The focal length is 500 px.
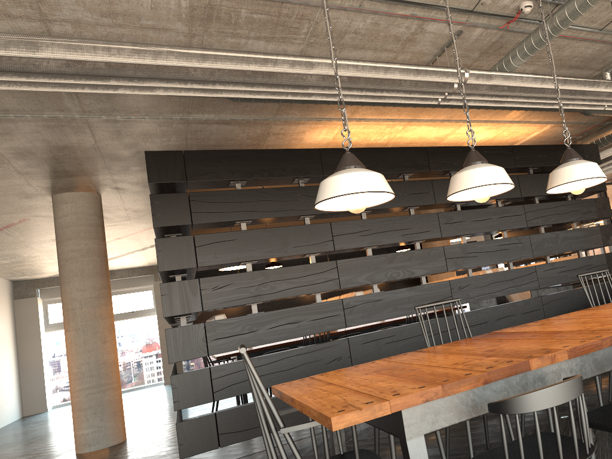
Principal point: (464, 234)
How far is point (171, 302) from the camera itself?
4.20 meters

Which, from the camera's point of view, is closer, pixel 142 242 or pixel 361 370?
pixel 361 370

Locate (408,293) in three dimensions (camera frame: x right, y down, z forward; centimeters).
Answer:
(-58, 62, 526)

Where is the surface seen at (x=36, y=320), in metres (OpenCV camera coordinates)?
(-10.03, 2.01, 11.69)

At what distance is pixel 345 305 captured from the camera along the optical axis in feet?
16.1

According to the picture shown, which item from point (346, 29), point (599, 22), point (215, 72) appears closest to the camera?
point (215, 72)

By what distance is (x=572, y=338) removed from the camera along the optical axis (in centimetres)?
220

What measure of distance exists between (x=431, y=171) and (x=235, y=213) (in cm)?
212

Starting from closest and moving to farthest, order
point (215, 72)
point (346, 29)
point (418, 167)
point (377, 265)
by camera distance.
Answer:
point (215, 72) < point (346, 29) < point (377, 265) < point (418, 167)

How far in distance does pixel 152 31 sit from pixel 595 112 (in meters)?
4.24

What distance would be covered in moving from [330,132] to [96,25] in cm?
272

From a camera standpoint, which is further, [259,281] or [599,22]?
[259,281]

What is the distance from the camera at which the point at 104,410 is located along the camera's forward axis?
590cm

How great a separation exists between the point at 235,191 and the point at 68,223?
3.06 m

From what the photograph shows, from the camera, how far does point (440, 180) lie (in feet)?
18.7

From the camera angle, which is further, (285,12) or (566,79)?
(566,79)

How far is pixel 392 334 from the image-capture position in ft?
16.7

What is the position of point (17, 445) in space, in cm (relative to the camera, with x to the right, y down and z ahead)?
(-650, 308, 725)

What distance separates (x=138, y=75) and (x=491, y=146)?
153 inches

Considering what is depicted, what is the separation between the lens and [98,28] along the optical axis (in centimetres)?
312

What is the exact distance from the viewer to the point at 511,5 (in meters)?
3.72

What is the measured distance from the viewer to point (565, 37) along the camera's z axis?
438 cm

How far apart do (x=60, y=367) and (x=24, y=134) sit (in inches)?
421
